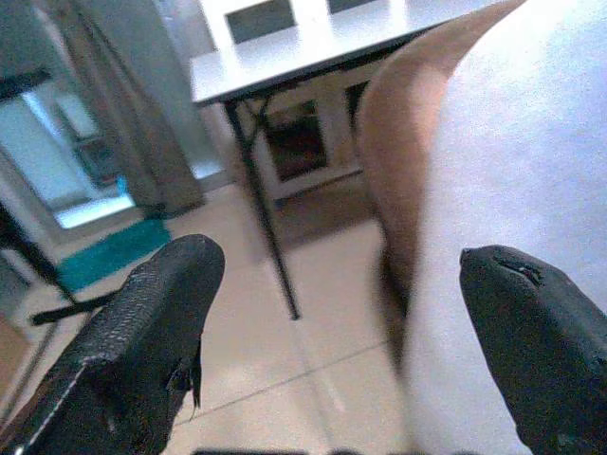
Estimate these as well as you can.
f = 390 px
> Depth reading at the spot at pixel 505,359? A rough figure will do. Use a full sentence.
The spot at pixel 505,359 lies at roughly 82 mm from the camera.
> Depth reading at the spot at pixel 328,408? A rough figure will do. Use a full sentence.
The spot at pixel 328,408 lies at roughly 899 mm from the camera.
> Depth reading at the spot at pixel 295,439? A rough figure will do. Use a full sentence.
The spot at pixel 295,439 lies at roughly 864 mm from the camera.
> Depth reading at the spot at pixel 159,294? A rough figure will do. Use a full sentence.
The spot at pixel 159,294 lies at roughly 69 mm from the camera.
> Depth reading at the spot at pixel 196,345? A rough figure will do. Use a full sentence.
The spot at pixel 196,345 lies at roughly 87 mm from the camera.
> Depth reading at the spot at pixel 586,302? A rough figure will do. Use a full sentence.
The spot at pixel 586,302 lies at roughly 68 mm from the camera.
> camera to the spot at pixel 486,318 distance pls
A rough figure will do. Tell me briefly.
The spot at pixel 486,318 sits 90 mm from the camera.
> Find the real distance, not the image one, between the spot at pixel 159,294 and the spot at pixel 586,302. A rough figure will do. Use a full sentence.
The distance separating the spot at pixel 159,294 and the spot at pixel 586,302 is roughly 76 mm.
